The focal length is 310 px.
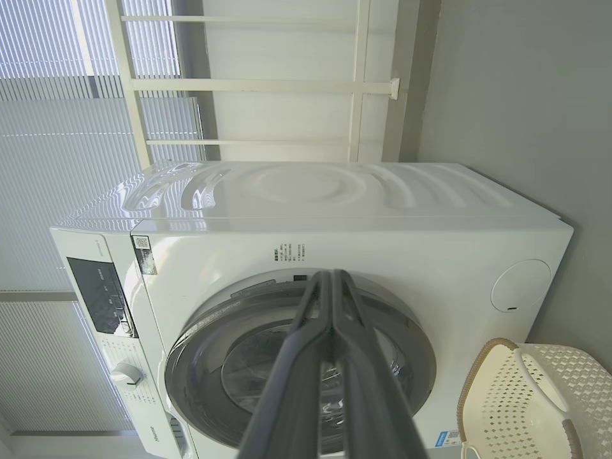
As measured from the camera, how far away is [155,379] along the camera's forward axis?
557 millimetres

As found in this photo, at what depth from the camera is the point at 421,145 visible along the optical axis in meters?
0.920

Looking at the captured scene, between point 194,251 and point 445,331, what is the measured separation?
42.3 centimetres

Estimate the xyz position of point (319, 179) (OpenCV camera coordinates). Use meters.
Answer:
(0.026, -0.095, 0.590)

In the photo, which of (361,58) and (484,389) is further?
(361,58)

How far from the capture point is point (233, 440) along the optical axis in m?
0.570

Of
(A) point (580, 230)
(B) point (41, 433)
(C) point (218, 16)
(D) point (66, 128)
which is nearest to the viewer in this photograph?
(A) point (580, 230)

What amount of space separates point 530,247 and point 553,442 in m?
0.372

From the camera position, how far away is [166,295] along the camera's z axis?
47.6 centimetres

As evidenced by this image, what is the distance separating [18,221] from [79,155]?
0.370 meters

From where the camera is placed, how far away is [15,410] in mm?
1591

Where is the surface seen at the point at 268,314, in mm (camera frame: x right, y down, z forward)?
(-54, 121, 454)

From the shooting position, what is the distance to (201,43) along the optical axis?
2.808 feet

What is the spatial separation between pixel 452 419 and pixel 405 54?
0.906 meters

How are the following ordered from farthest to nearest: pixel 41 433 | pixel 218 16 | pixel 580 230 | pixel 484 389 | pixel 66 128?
pixel 41 433 → pixel 66 128 → pixel 218 16 → pixel 484 389 → pixel 580 230

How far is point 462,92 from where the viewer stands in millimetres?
738

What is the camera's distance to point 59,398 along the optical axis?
1548mm

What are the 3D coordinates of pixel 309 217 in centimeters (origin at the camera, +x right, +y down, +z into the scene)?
(0.5, -1.8, 46.0)

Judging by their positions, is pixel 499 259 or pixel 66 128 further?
pixel 66 128

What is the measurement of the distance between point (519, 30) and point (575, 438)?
0.654 meters

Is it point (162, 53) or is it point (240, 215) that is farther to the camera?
point (162, 53)

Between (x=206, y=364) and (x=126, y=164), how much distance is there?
78.7 cm

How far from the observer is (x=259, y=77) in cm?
88.9
